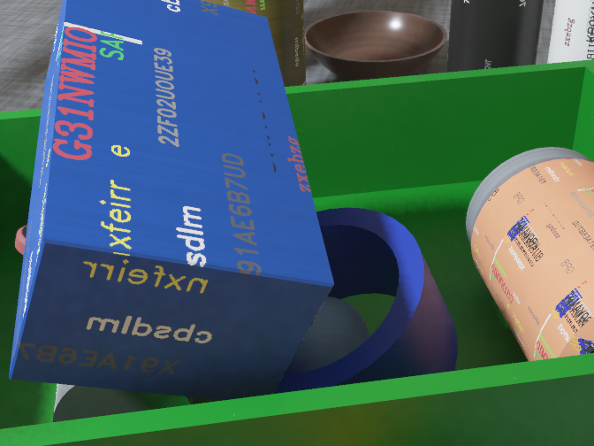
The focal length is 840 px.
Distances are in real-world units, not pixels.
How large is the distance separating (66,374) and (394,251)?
13.5 cm

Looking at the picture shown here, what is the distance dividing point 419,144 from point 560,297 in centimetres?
20.3

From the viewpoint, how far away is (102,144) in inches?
11.18

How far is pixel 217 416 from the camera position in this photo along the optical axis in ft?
0.903

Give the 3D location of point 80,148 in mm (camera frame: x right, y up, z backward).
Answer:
(-71, 25, -278)

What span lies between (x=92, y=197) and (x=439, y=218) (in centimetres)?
28.3

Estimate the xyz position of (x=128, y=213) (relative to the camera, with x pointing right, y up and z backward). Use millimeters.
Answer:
(-52, 3, -263)

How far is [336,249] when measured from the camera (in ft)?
1.238

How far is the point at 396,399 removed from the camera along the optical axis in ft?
0.915

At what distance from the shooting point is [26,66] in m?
0.735

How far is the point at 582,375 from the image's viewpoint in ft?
0.938

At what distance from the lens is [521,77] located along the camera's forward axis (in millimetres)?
504

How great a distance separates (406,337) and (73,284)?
0.408ft

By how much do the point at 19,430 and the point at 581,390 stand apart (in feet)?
0.618

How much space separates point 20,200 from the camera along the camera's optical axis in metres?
0.500

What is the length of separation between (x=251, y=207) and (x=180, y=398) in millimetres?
92

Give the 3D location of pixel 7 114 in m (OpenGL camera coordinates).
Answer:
(-0.163, 0.061, -0.476)

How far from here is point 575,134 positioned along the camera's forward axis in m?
0.529
